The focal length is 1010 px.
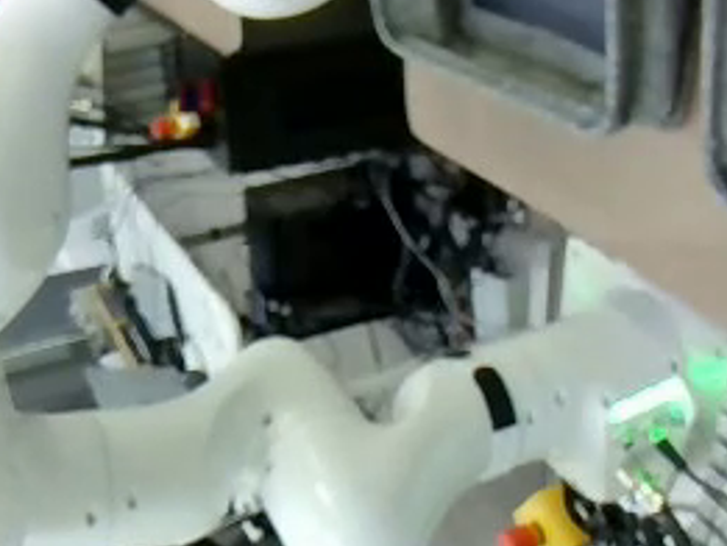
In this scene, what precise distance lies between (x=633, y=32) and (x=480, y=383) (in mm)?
357

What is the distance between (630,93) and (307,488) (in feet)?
1.21

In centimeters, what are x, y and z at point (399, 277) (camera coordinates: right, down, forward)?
(11.0, 1.1, 305.1)

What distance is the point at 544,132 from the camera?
78.2cm

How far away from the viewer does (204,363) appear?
7.335 ft

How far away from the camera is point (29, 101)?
17.76 inches

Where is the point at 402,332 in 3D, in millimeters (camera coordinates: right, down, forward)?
(130, 193, 3346)

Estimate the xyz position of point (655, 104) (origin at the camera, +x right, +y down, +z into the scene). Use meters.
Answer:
(0.180, -0.105, 0.608)

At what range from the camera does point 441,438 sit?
2.642 ft

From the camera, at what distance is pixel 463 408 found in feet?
2.70

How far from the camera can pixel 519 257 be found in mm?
2532

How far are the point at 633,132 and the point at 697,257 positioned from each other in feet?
0.32

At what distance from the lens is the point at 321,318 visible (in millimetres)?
2972

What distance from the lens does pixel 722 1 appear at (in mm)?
478

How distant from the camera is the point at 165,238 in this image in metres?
2.30

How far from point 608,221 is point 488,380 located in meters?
0.18

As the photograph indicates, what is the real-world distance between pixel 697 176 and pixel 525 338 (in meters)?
0.30
